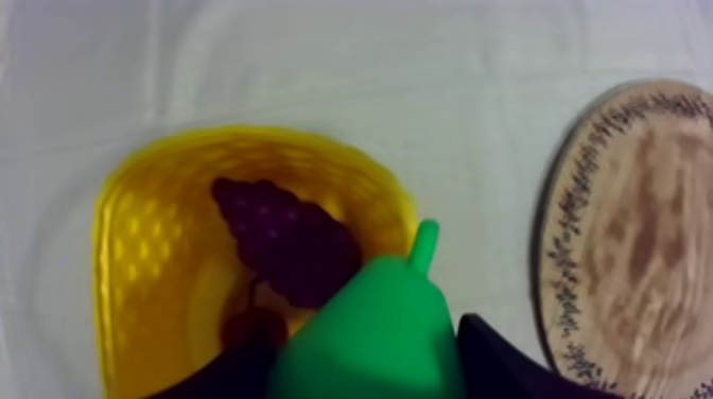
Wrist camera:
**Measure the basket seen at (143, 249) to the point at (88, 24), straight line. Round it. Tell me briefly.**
Around 27 cm.

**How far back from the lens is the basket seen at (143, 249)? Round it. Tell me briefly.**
Around 25 cm.

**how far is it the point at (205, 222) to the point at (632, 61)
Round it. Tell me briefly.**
Roughly 41 cm in a straight line.

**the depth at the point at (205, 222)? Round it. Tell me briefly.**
That's 30 cm.

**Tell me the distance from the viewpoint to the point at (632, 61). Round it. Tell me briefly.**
Its depth is about 31 cm.

